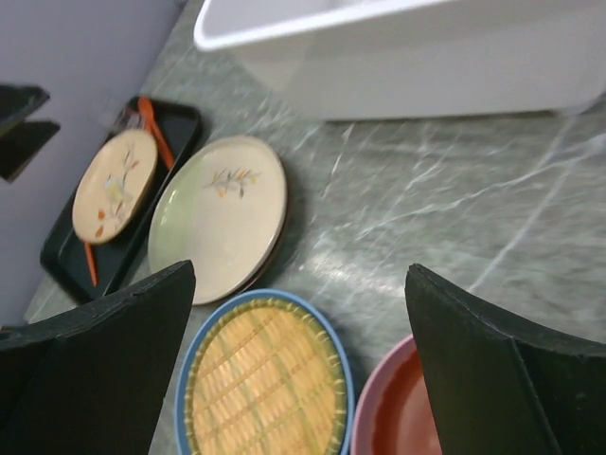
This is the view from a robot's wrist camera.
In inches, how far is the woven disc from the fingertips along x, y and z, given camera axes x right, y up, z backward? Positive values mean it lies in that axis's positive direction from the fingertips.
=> (-1.6, -5.1, -8.2)
